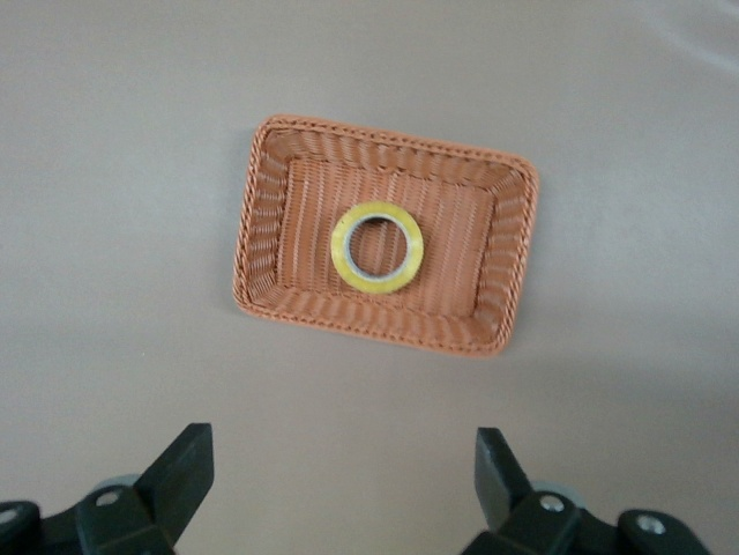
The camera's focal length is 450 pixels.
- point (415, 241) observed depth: 22.1 in
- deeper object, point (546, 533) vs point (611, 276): point (611, 276)
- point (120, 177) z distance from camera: 23.5 in
